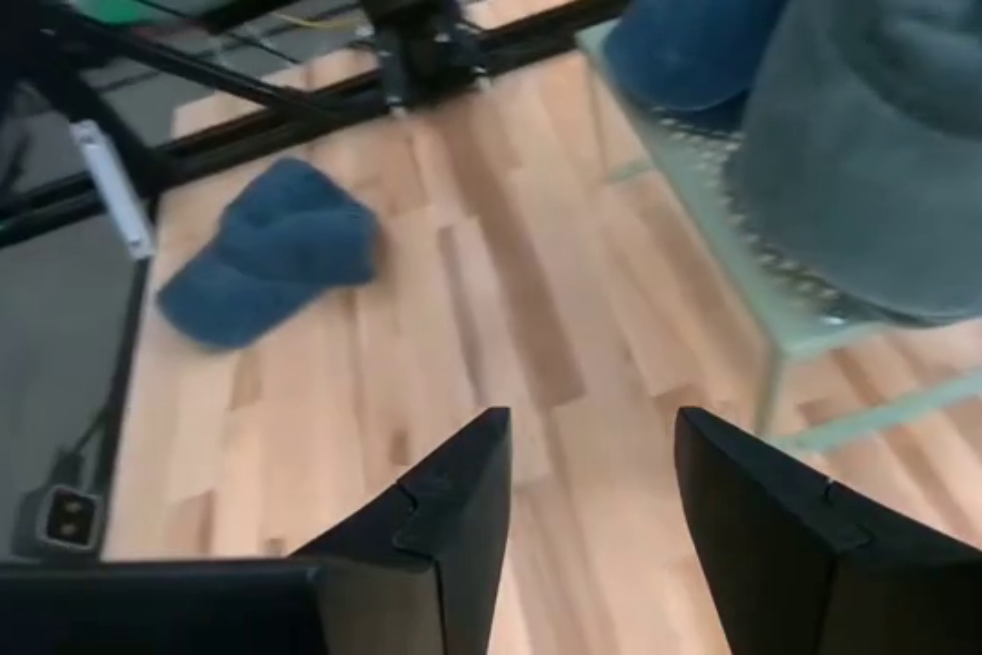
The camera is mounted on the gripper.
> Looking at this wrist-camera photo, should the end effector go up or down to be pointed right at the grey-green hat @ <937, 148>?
up
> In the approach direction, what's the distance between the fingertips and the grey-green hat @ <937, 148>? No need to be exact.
about 16 cm
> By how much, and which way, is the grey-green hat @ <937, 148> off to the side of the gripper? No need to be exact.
15 cm to the right
